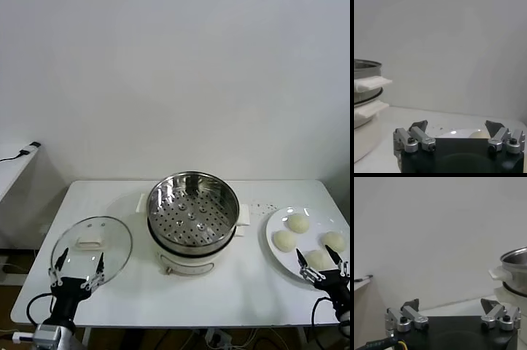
I want to know how far the point at (439, 97) is from the camera. Answer in inches.
Answer:
26.8
quick q: the point at (491, 88) under 10 inches from the cam?
Answer:
No.
Q: distance between the point at (491, 88) and the point at (447, 85)? Answer in inches.
Answer:
7.2
